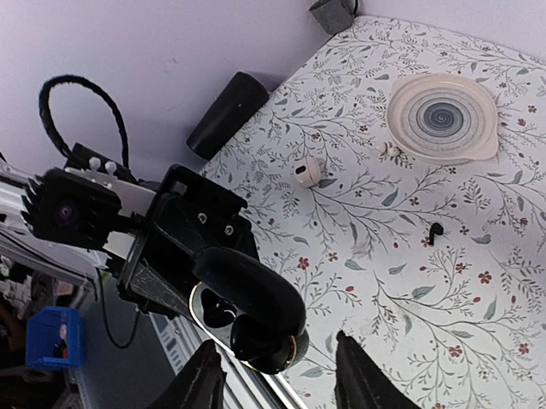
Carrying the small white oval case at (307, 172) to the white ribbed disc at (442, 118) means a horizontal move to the right in the frame.
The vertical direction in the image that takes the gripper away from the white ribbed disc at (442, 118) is down.
